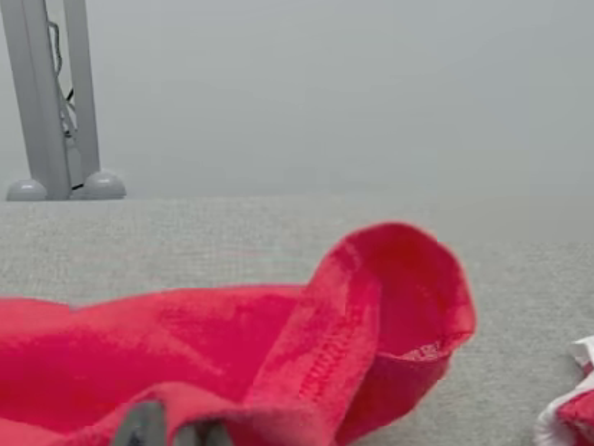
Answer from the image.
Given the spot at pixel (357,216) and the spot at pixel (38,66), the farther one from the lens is the spot at pixel (38,66).
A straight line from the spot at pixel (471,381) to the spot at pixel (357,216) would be 13.1 cm long.
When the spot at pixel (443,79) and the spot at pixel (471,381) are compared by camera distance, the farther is the spot at pixel (443,79).
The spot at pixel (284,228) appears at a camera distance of 35.3 cm.
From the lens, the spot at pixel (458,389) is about 25.5 cm away.
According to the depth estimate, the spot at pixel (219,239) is 33.7 cm from the camera.
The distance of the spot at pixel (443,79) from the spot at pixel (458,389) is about 45.9 cm.
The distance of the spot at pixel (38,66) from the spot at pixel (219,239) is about 35.8 cm.
